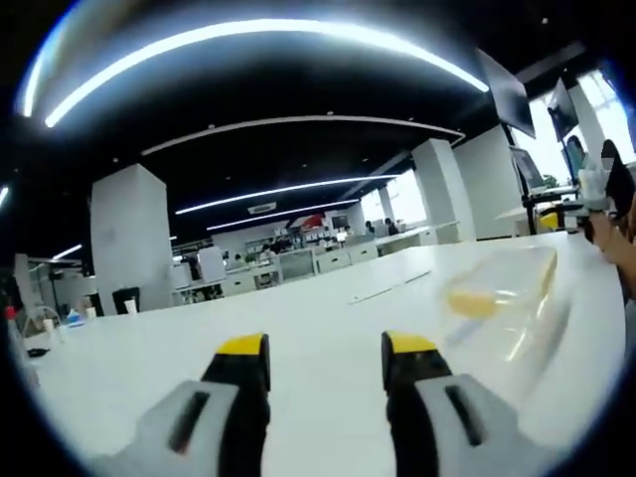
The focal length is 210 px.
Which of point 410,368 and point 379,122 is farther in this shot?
point 379,122

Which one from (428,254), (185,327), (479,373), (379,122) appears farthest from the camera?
(379,122)

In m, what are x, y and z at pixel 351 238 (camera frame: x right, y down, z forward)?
(0.608, 0.002, 4.514)

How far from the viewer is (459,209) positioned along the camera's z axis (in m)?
3.688

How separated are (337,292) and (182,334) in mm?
508

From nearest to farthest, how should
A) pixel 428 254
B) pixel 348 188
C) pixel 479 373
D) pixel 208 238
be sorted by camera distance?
pixel 479 373 < pixel 428 254 < pixel 208 238 < pixel 348 188

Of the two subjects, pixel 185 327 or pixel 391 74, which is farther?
pixel 391 74

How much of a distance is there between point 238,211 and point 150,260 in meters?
2.994

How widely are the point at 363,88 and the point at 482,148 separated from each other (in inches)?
132.12

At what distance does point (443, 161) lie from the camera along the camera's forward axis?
373.5 cm

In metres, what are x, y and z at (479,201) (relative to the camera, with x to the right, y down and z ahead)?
(3.681, -0.862, 3.890)

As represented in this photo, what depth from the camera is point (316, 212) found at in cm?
541.2

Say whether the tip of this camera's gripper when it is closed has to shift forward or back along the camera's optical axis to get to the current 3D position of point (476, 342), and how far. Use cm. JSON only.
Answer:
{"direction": "forward", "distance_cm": 6.1}

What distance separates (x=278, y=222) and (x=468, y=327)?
5049 millimetres

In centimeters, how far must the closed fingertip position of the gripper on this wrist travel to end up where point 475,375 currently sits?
17.8

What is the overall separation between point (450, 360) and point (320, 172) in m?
4.655

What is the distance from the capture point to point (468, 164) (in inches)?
155.90

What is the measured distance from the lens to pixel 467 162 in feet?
13.015

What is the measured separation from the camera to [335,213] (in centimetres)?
538.3

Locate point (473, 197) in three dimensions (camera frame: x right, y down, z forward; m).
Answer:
(3.618, -0.977, 4.044)

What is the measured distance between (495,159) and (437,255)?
4424 millimetres

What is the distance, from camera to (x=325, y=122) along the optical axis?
110.37 inches

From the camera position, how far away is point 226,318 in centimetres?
59.3

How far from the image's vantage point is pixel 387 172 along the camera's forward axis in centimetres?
522.7

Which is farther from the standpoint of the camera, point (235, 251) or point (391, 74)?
point (235, 251)

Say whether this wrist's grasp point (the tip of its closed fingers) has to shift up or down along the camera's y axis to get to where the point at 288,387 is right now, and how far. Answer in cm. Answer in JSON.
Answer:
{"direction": "down", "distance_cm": 13.7}

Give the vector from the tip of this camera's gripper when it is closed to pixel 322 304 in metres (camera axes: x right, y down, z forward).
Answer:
(0.001, 0.135, 0.442)
